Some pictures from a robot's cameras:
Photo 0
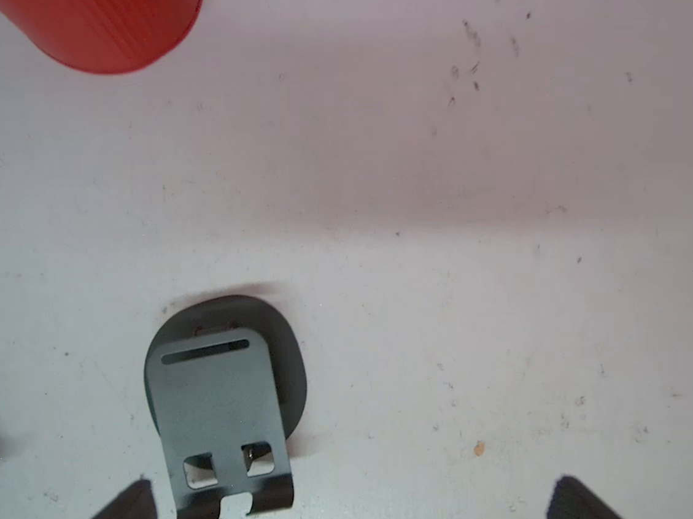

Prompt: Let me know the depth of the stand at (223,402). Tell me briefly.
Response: 20.3cm, roughly.

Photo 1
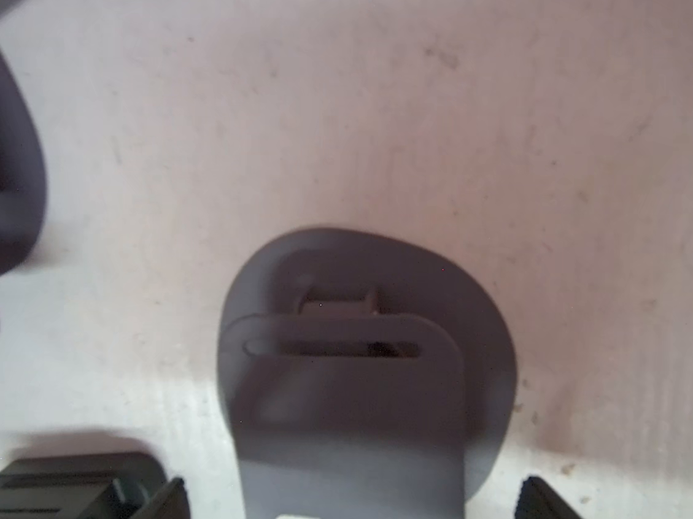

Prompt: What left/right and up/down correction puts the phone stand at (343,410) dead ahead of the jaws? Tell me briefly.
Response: Move 0.4cm left and 1.4cm up.

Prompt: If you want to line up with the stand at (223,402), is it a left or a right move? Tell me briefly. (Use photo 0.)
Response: That's left.

